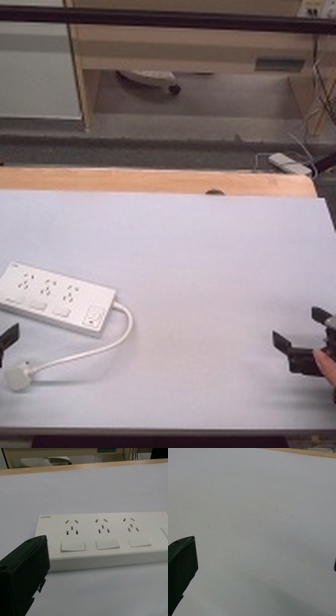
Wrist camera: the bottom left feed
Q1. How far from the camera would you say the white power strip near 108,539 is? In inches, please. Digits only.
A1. 7.9

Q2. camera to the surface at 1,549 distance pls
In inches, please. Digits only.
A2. 8.5

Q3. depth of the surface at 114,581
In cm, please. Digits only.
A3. 18.2

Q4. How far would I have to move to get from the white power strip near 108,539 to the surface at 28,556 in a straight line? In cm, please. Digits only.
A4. 14.1

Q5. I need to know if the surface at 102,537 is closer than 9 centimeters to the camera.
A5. No.

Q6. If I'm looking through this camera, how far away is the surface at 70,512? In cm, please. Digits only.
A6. 28.3

